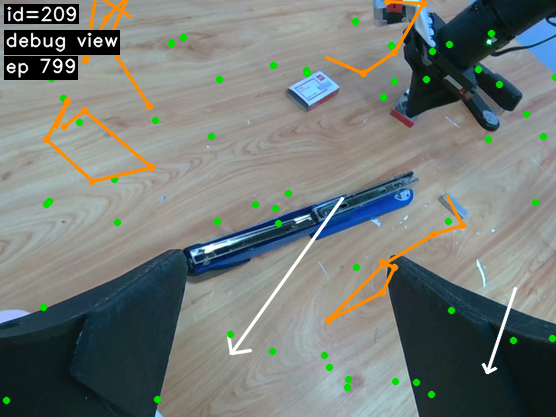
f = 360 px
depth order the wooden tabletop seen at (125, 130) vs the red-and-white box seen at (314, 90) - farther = red-and-white box
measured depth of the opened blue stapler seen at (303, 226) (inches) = 14
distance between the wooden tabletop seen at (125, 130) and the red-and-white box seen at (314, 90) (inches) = 10
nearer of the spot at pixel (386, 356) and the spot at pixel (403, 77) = spot at pixel (386, 356)
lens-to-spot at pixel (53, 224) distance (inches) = 12
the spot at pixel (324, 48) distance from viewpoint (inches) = 22
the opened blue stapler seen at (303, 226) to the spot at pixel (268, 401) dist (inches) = 6
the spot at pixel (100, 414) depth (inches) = 3
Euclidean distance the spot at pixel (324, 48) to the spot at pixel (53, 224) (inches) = 17
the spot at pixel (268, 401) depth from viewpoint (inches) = 11
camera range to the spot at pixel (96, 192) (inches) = 13
